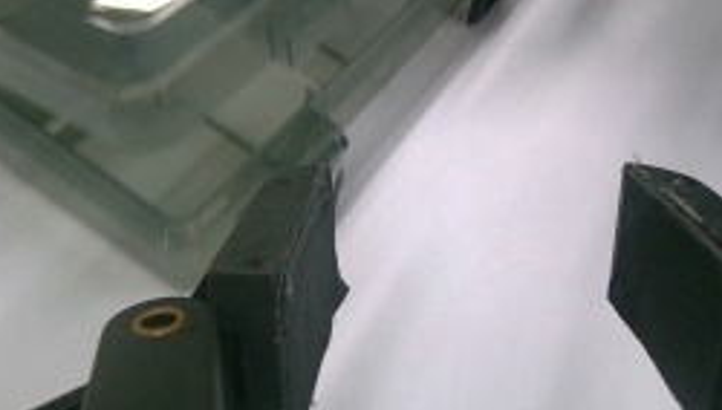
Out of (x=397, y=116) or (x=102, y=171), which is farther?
(x=397, y=116)

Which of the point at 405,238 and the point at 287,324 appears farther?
the point at 405,238

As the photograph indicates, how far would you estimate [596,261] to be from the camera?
0.19m

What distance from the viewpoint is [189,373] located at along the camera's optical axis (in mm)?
64

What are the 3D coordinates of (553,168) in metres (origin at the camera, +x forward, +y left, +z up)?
(0.208, -0.065, 0.012)

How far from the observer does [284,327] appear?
2.98 inches

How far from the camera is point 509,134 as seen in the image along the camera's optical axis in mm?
213

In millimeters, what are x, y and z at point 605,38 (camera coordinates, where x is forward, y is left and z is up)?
(248, -100, 68)

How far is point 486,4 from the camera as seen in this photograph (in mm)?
235

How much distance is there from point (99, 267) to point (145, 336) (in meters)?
0.10

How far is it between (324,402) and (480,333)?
0.155 ft

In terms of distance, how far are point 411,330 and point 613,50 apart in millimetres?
150

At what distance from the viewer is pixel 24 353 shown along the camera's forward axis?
0.498ft

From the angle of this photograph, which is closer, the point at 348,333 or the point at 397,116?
the point at 348,333

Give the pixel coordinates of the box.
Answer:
[160,33]

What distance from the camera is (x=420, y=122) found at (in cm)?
20.8

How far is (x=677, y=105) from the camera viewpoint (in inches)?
9.27
